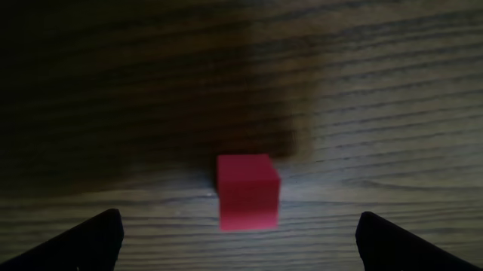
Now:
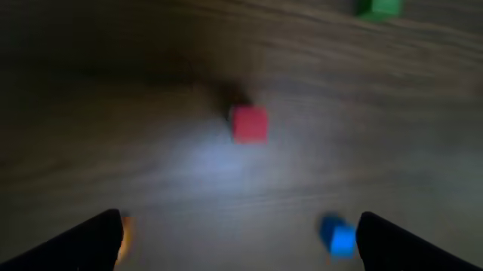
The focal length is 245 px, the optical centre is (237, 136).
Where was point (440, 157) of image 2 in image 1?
out of view
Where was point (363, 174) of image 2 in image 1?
out of view
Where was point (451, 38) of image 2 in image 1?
out of view
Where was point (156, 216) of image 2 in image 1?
out of view
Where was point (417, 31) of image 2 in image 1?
out of view
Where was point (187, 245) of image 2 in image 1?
out of view
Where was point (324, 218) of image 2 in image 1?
out of view
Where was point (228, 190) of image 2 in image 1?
out of view
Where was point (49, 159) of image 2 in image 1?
out of view
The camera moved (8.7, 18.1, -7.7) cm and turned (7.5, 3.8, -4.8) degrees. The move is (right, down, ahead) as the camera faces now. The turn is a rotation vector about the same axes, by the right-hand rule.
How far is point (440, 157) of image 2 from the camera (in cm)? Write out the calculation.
Same point in image 1: out of view, so can't triangulate
Depth: about 28.9 cm
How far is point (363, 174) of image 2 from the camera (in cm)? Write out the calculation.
Same point in image 1: out of view, so can't triangulate
Depth: about 27.8 cm
